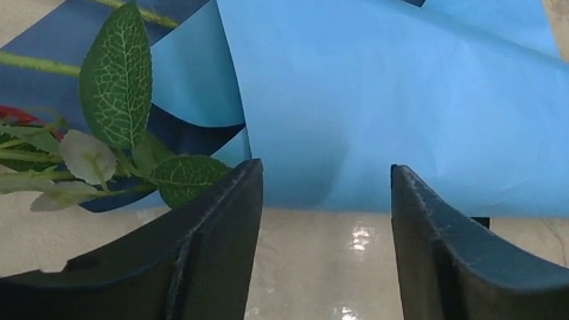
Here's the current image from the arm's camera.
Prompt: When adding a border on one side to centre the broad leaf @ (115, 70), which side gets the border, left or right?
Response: left

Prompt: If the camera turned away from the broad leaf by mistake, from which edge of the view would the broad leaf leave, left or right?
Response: left

